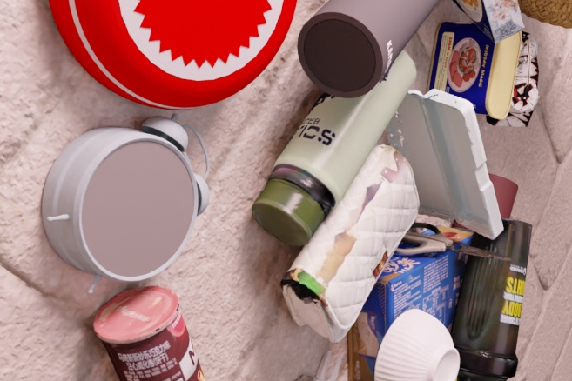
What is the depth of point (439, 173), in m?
0.914
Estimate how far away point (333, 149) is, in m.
0.777
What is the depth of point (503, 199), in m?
1.095
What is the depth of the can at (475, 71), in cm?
99.4
